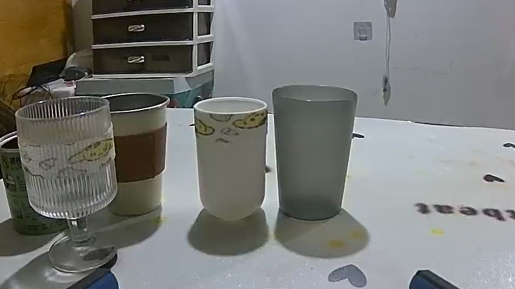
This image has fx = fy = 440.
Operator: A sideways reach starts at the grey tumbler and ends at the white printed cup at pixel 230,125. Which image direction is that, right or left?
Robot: left
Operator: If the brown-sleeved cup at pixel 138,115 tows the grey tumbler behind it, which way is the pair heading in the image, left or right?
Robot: left
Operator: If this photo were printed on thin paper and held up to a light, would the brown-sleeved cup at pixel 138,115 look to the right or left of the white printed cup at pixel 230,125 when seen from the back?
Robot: right
